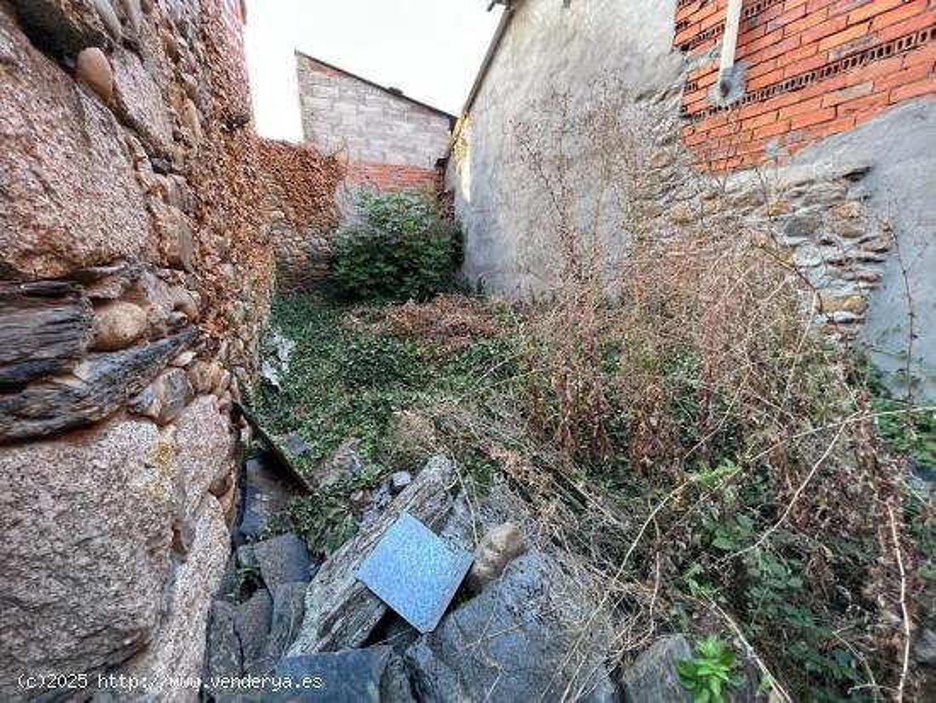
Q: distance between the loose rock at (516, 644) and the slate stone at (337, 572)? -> About 0.72 meters
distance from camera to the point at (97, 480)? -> About 1.17 meters
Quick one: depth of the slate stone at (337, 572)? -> About 1.83 meters
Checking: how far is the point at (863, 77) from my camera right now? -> About 2.54 meters
